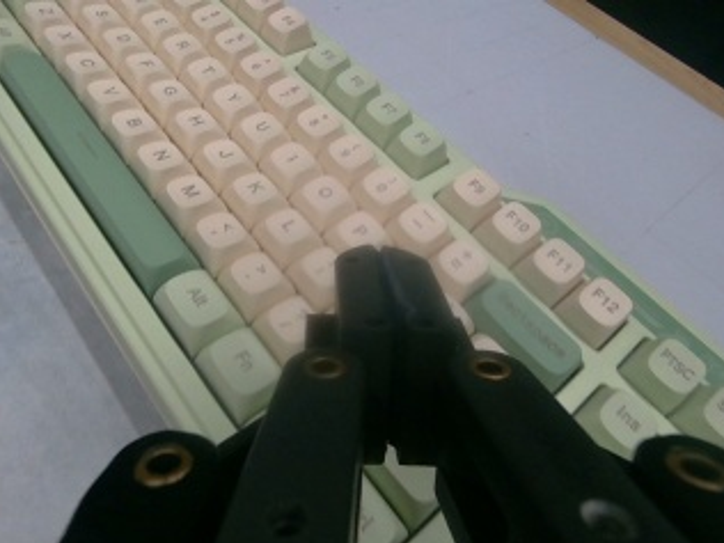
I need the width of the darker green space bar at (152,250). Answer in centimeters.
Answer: 1.7 cm
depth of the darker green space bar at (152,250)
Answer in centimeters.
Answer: 14.7 cm
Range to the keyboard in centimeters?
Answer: 17.2 cm
